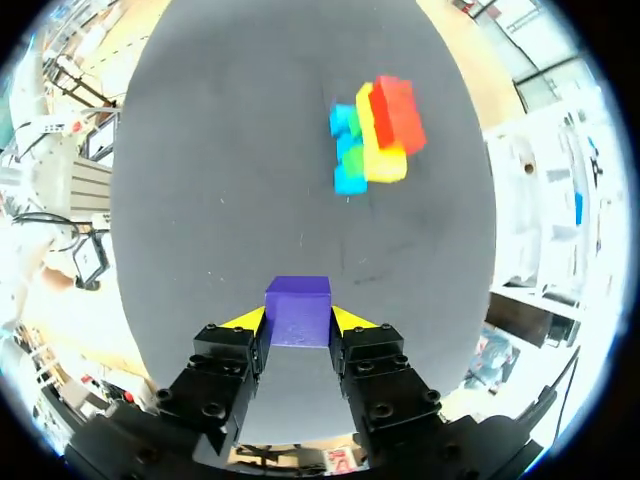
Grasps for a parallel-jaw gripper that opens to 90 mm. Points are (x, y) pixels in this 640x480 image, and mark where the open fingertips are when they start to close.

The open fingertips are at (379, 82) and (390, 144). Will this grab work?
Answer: No

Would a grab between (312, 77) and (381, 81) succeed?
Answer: No

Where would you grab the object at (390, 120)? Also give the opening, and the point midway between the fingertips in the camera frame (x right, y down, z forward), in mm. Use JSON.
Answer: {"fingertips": [[365, 81], [406, 162]], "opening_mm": 90, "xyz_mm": [74, -106, 165]}

